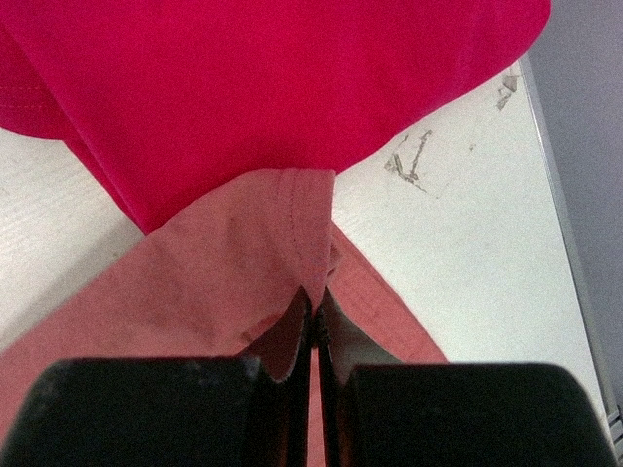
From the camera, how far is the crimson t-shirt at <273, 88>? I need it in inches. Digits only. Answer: 6.6
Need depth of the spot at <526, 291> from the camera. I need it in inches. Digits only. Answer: 11.2
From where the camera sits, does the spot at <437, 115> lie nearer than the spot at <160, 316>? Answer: No.
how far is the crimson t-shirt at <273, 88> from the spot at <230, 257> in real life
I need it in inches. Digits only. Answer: 3.1
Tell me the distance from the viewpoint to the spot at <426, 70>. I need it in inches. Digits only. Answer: 7.3
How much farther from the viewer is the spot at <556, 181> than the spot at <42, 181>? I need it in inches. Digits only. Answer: 3.9
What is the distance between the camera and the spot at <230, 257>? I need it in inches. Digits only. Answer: 6.9
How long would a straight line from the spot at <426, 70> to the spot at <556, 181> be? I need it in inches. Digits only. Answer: 5.9
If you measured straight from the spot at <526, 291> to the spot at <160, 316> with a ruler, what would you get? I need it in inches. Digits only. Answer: 10.0
